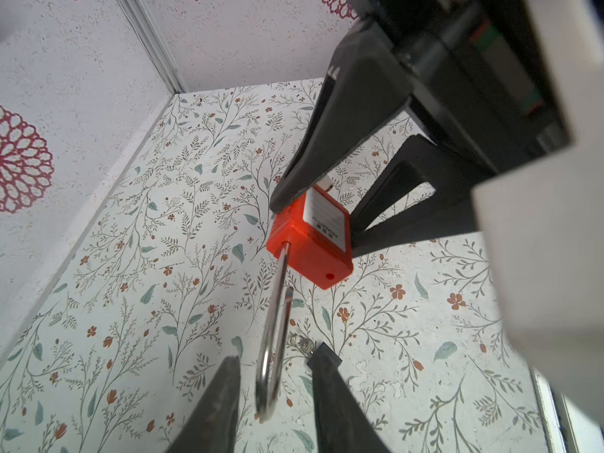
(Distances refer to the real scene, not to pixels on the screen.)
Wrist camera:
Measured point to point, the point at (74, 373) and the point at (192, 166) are 38.7 centimeters apart.
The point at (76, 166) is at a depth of 50.1 centimeters.
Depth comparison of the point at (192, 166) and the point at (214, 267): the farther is the point at (192, 166).
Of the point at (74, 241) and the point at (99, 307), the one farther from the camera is the point at (74, 241).
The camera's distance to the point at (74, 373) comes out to 33.9 centimeters.
